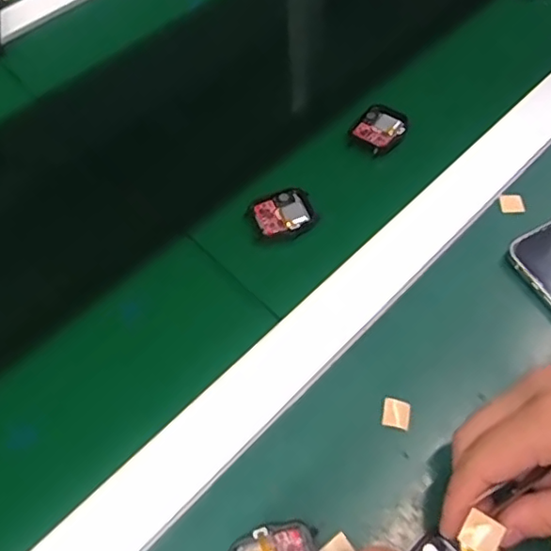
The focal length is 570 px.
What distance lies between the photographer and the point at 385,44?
89.2 centimetres

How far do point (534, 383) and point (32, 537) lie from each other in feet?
0.96

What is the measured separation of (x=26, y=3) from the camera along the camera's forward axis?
0.56m

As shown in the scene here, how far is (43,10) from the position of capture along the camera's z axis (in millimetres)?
564

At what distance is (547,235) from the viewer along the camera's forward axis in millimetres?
383

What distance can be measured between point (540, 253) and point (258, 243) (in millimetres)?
190

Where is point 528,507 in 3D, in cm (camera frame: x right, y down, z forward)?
(11.8, 10.6, 27.9)

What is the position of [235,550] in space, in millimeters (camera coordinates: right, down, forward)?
(-20, 135, 304)

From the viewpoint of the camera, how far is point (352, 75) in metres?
0.95

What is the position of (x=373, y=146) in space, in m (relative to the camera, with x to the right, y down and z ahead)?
(0.077, -0.103, 0.439)

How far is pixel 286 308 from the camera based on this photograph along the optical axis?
38.2 cm

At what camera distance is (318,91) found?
983 millimetres

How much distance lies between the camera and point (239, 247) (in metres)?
0.41

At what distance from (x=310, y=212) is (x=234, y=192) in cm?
72.4

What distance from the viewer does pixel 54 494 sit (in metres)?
0.37

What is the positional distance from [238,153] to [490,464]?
90.6cm
